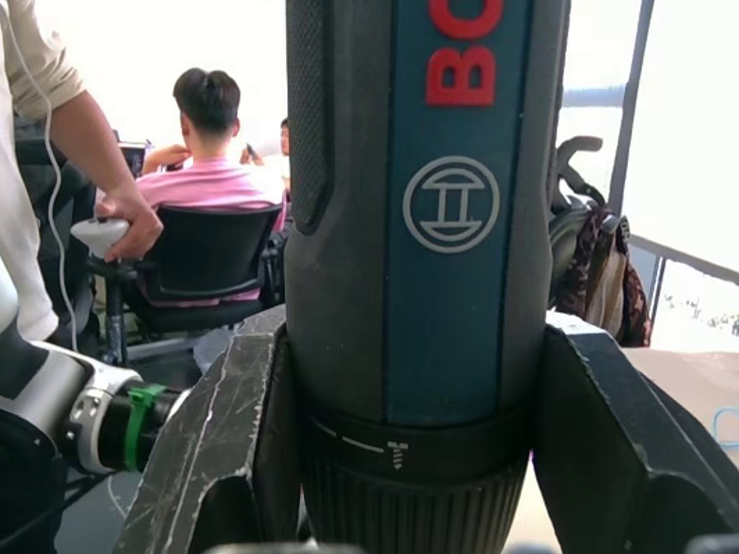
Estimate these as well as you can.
### the depth at the point at (491, 249)? Round it. Reply in plain English.
The camera is separated from the point at (491, 249) by 7cm.

### does the camera sit more than 3cm from the point at (407, 143)
yes

### Where along the depth axis is the point at (631, 308), counting from the camera? Round it. Reply in plain English.
The camera's distance to the point at (631, 308) comes out to 106cm.

### The point at (146, 240) nearer to the lens than the point at (170, 454)?
no

### Find the distance between the point at (193, 96) and the camera. Round it. Reply in plain English.
From the look of it, the point at (193, 96) is 149cm from the camera.

### How far is the point at (545, 99) from where the picture was taken? Round it. Reply in plain English.
Relative to the camera, the point at (545, 99) sits at a depth of 6cm.

### what is distance between the point at (491, 249) and the point at (170, 454)
Round it. Reply in plain English.
As the crow flies, the point at (491, 249) to the point at (170, 454) is 4cm.

